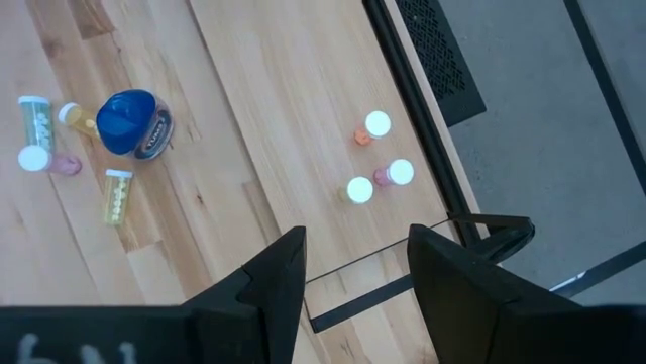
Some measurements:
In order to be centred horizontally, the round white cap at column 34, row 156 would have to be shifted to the right.
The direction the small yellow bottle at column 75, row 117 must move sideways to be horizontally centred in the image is right.
